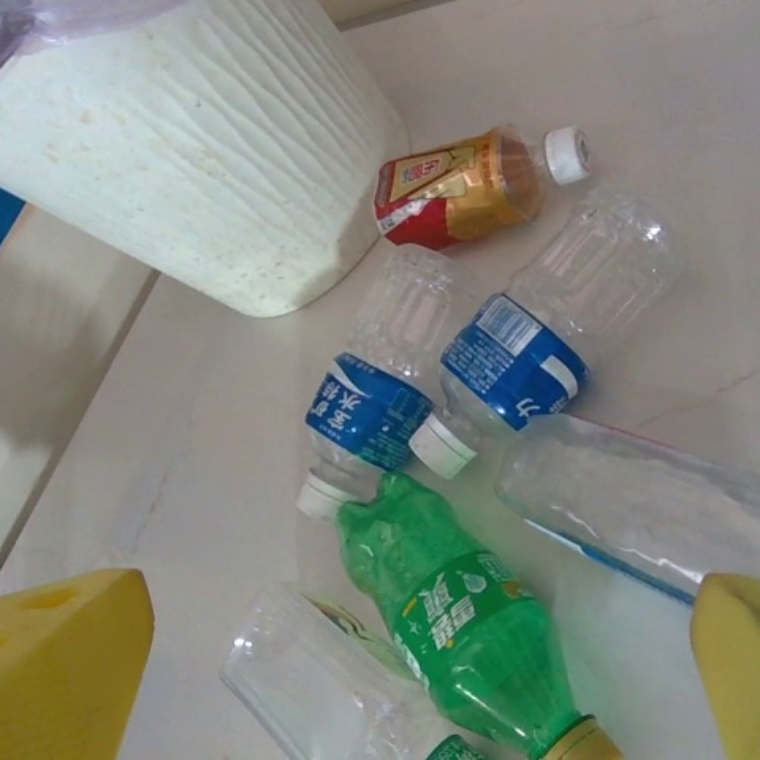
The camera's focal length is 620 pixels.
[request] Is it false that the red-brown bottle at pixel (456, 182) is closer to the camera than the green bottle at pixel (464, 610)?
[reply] Yes.
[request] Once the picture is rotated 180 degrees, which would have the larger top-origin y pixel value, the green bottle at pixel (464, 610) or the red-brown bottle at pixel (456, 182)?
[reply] The red-brown bottle.
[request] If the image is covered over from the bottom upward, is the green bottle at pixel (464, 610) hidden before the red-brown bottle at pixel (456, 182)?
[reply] Yes.
